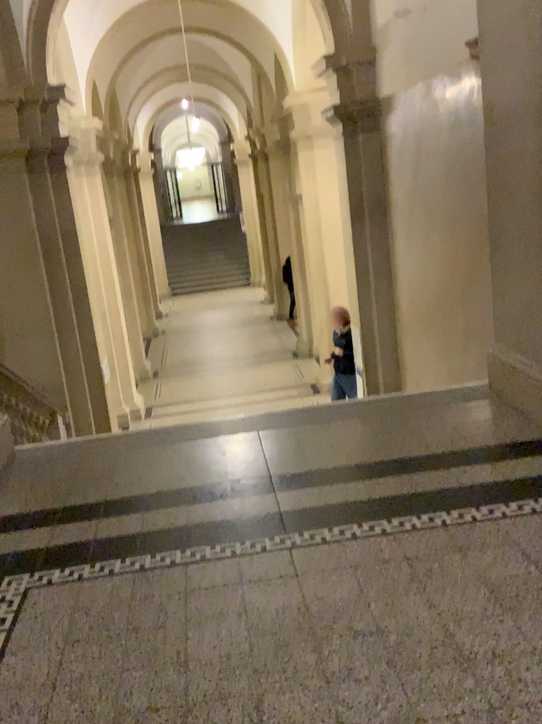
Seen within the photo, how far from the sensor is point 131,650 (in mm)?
2384

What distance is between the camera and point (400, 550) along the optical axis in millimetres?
2808

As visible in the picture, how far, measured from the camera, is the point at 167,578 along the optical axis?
2.80 m

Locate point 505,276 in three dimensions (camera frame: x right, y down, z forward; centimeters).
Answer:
(120, -44, 395)

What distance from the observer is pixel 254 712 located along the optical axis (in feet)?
6.80

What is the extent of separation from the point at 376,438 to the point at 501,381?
2.61 ft

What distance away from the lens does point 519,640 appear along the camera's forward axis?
224 cm

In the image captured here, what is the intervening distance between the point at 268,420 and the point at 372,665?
7.06 feet

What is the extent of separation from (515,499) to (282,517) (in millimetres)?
943

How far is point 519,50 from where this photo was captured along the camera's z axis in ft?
11.7

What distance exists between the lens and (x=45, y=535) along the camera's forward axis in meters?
3.26

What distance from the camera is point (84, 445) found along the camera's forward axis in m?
4.29

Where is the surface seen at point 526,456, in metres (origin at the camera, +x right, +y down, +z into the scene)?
(1.16, 0.43, 3.51)

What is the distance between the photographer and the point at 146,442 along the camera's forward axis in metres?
4.21

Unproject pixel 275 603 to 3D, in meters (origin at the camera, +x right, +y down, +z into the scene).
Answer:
(0.01, 0.80, 2.56)
